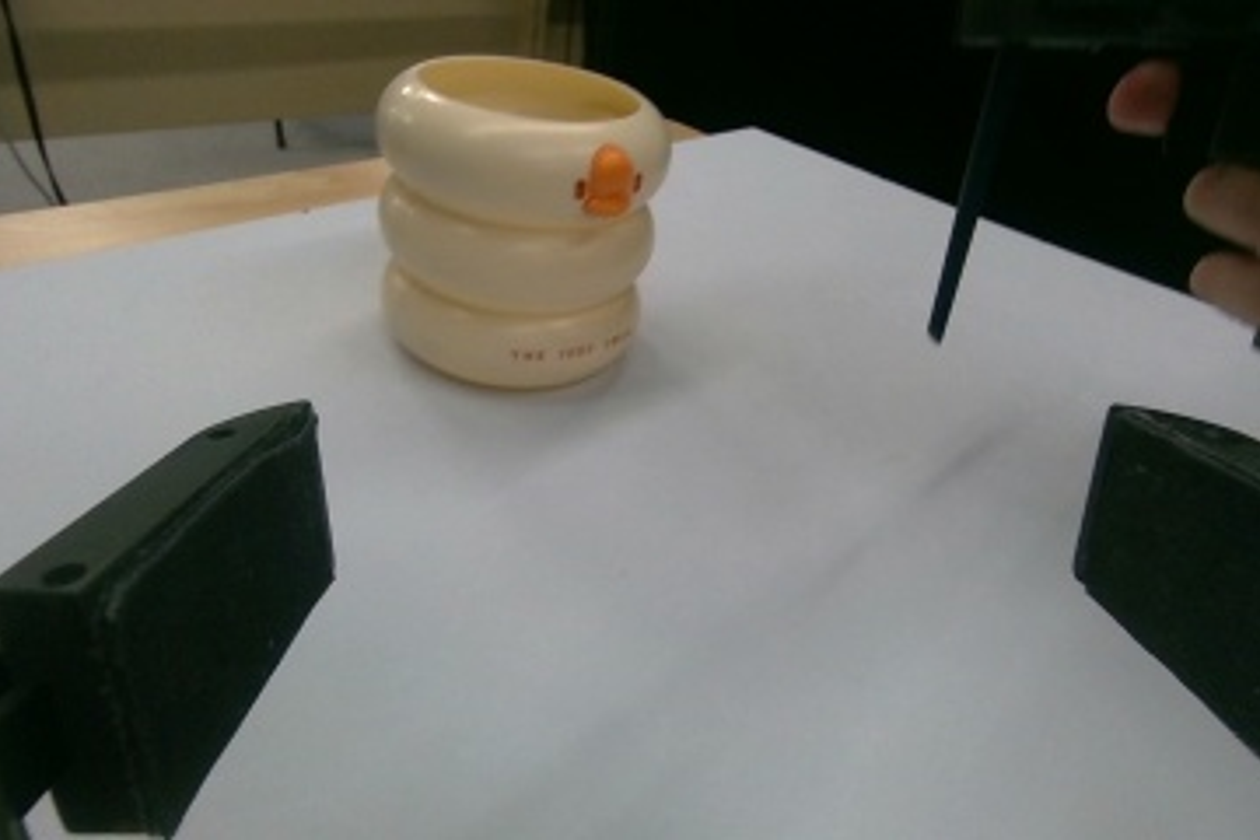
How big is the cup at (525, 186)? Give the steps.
Actual span: about 13.0 cm
Endpoints: (525, 61), (525, 390)
Apparent span = 390 - 61 = 329 px
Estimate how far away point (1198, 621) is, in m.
0.078
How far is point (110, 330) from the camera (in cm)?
28.3
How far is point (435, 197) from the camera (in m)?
0.249
